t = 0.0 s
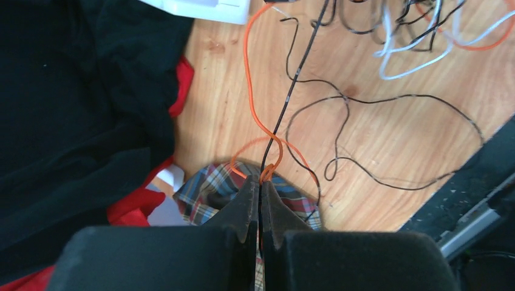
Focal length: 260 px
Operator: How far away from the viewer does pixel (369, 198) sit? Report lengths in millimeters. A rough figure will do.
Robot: 287
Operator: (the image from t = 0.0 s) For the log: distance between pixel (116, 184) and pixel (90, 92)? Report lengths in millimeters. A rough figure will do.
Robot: 202
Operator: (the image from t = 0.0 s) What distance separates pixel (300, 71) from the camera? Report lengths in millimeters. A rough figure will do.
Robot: 271
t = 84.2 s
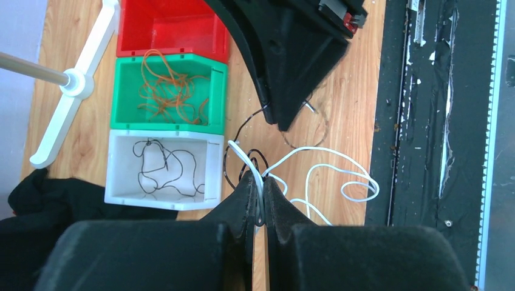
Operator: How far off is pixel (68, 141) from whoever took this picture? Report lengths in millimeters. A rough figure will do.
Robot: 540
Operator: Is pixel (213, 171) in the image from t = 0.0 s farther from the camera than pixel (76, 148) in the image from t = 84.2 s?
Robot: Nope
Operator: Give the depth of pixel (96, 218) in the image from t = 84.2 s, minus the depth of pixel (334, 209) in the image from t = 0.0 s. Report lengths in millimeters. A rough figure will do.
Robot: 175
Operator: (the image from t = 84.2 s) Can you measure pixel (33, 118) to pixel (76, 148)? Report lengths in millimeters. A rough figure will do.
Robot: 134
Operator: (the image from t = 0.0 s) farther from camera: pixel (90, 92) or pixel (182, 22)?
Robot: pixel (90, 92)
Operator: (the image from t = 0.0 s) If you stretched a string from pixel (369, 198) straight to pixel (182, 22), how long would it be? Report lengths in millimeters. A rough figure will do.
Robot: 296
